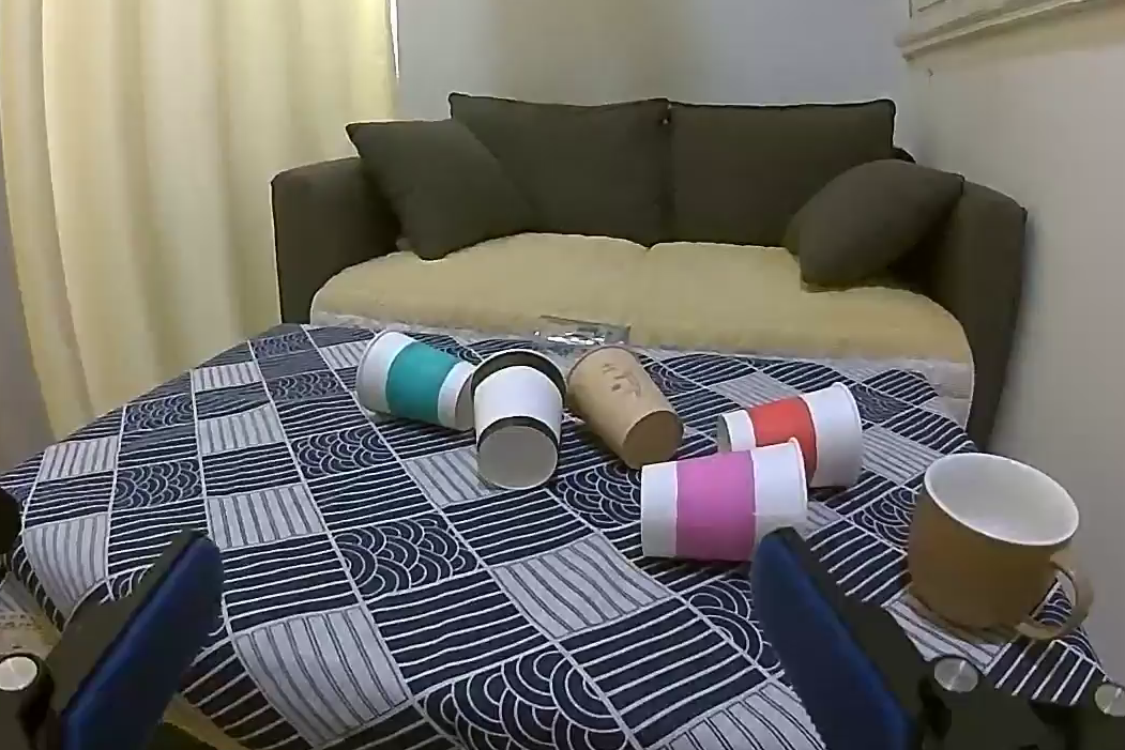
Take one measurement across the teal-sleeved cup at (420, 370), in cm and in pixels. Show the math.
Physical size: about 6.2 cm
Endpoints: (410, 418), (427, 344)
Size in the image = sqrt((427 - 410)^2 + (418 - 344)^2) = 76 px
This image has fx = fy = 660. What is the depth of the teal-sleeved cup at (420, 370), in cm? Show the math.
Depth = focal length * physical size / size in the image = 660 * 6.2 / 76 = 53.8 cm
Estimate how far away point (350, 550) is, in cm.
38.3
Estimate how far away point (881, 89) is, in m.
1.296
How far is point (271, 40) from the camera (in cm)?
136.0
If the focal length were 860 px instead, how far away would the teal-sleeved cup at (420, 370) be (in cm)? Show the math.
Depth = focal length * physical size / size in the image = 860 * 6.2 / 76 = 70.2 cm
